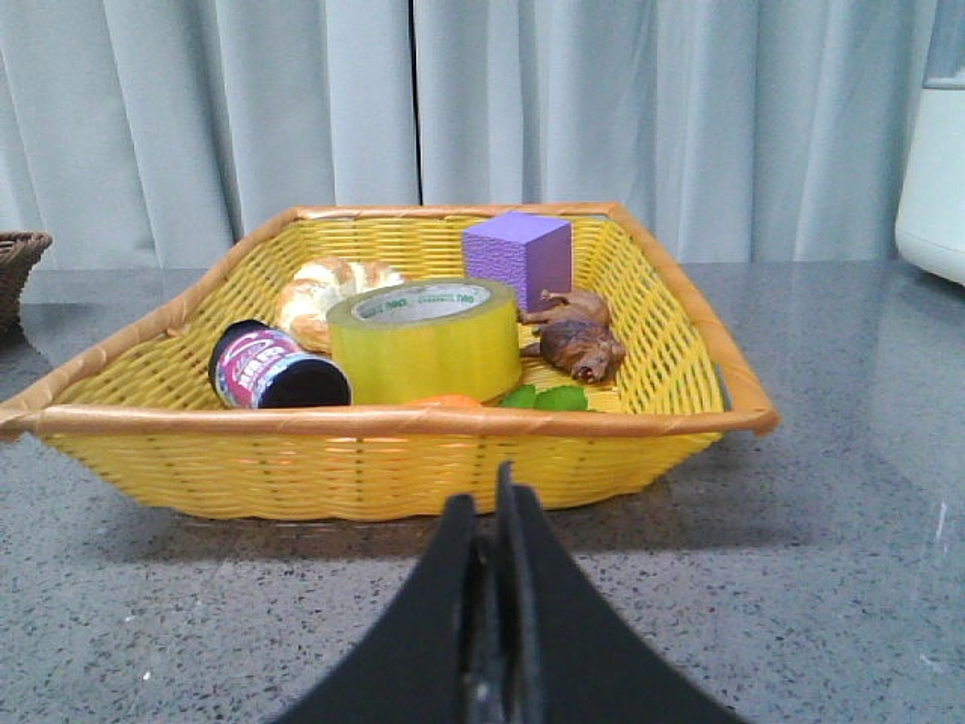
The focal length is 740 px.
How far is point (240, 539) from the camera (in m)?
0.310
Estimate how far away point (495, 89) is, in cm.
71.4
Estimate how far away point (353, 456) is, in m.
0.275
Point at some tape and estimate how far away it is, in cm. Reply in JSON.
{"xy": [424, 340], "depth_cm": 38.2}
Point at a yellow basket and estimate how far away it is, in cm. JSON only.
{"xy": [377, 454], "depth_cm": 27.6}
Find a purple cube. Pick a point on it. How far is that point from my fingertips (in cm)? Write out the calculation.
Where the fingertips would meet: pixel (496, 548), depth ≈ 11.7 cm
Purple cube: pixel (517, 257), depth ≈ 52.1 cm
Ahead = object depth - fingertip depth = 52.1 - 11.7 = 40.4 cm
Right of the fingertips ≈ 2.5 cm
Down from the fingertips ≈ -9.3 cm
Distance = sqrt(ahead^2 + right^2 + down^2) = sqrt(40.4^2 + 2.5^2 + (-9.3)^2) = 41.5 cm
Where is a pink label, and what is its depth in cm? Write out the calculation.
Location: (272, 368)
Edges: (222, 397), (283, 335)
Span in the image = sqrt((283 - 222)^2 + (397 - 335)^2) = 87 px
Real span ≈ 4.4 cm
Depth = focal length * real span / span in the image = 740 * 4.4 / 87 = 37.4 cm
